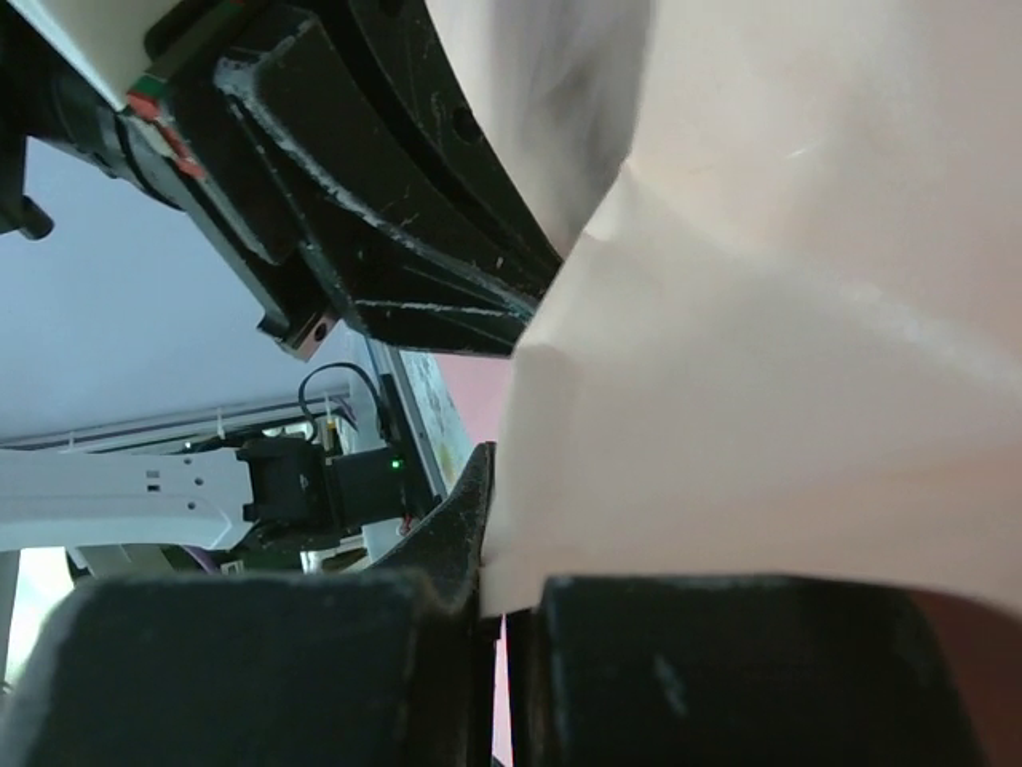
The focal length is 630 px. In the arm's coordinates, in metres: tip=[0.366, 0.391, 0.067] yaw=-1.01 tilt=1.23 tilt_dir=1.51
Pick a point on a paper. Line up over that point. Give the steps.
Paper: at (821, 155)
Spot straight below the gripper: (689, 424)
Gap right in the image: about 0.037 m
Gap up in the image: about 0.068 m
Image right, in the arm's axes = (cos(yaw), sin(yaw)) = (cos(-1.01), sin(-1.01)) = (0.532, -0.847)
Image up, in the arm's axes = (-sin(yaw), cos(yaw)) = (0.847, 0.532)
Move = gap right * image right + gap up * image up = 0.037 * (0.532, -0.847) + 0.068 * (0.847, 0.532) = (0.077, 0.005) m
Target = tip + move = (0.366, 0.391) + (0.077, 0.005) = (0.443, 0.396) m
Distance to move = sqrt(0.077^2 + 0.005^2) = 0.077 m
Lined up to begin with (within 0.02 m)? 0.077 >= 0.02, so no
